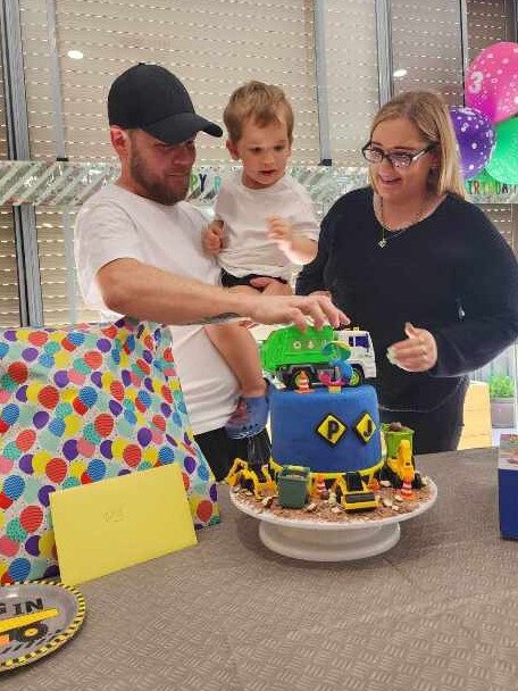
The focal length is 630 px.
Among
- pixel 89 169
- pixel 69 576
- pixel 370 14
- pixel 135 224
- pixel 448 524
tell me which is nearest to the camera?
pixel 69 576

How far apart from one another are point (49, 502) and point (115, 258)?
553 millimetres

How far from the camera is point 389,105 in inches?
67.4

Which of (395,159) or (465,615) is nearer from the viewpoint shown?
(465,615)

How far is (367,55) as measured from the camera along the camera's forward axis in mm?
4699

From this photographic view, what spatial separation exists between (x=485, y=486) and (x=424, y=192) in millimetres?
881

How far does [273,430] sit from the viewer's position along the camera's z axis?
40.6 inches

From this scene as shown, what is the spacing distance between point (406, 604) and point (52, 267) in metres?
3.67

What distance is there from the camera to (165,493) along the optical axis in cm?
97

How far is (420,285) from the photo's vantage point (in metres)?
1.66

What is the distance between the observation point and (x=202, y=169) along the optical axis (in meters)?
4.00

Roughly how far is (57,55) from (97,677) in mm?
4055

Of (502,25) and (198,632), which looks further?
(502,25)

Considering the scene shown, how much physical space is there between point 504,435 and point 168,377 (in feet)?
2.03

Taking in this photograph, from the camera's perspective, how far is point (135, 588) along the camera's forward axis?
0.85 metres

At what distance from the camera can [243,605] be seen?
0.79 meters

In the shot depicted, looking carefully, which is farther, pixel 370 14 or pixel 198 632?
pixel 370 14

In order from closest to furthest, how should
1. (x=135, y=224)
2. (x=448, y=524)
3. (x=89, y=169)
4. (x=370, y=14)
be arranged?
(x=448, y=524) → (x=135, y=224) → (x=89, y=169) → (x=370, y=14)

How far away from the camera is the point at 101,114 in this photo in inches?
161

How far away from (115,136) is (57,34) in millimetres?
2993

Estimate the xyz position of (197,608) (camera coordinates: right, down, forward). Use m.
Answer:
(-0.08, 0.33, 0.79)

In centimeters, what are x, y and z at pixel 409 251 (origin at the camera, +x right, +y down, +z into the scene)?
(40, -25, 167)

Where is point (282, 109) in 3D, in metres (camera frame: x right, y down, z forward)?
(0.07, -0.68, 1.81)
